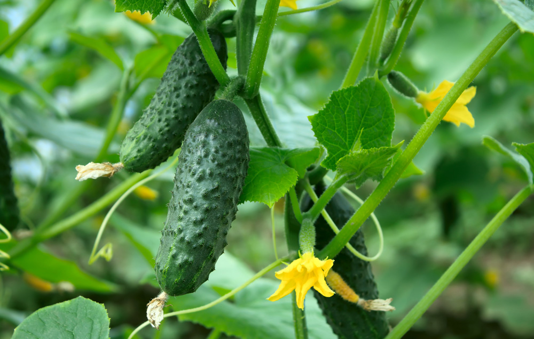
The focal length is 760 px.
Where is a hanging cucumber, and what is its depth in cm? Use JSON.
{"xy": [203, 197], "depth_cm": 37.3}
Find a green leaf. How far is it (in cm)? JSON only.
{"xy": [354, 120], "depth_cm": 39.9}
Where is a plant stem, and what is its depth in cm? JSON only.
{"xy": [416, 145], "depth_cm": 40.5}
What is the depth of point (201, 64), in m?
0.415
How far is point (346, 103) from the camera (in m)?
0.394
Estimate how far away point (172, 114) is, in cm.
40.6
